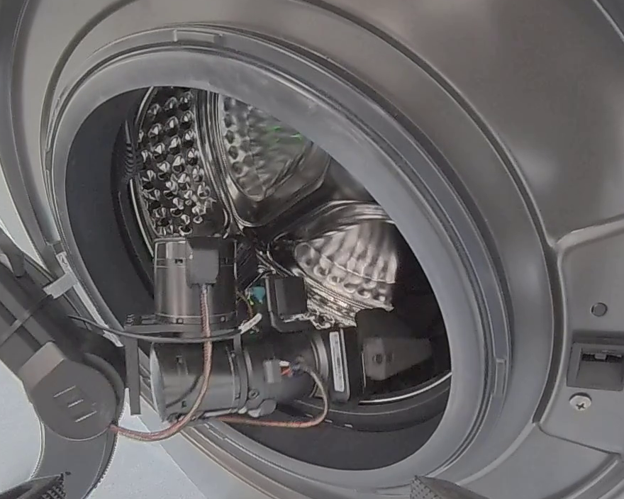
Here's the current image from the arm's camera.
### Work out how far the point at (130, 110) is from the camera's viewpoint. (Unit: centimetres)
approximately 22.8 centimetres

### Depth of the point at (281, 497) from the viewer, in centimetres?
approximately 31.4 centimetres

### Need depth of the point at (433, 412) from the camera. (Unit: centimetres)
approximately 23.7 centimetres

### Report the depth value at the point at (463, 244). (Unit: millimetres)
approximately 117 millimetres

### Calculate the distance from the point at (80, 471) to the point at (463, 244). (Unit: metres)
approximately 0.439 metres

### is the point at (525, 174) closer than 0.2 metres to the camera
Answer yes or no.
yes

